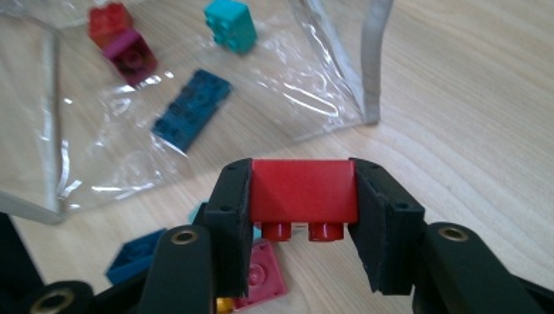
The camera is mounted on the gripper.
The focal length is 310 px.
Input: Estimate the camera's range to pixel (x=520, y=127). Report lengths in cm.
Output: 20.1 centimeters
Input: How much distance separates the camera from pixel (x=227, y=142) in cm?
Output: 22.7 centimeters
Input: the camera and pixel (x=87, y=192) less than 10 centimeters apart? Answer yes or no.
Output: no
Input: Tell me how far into the scene pixel (x=466, y=164) sits, measured from the camera. Report lengths in cm.
Output: 19.7 centimeters
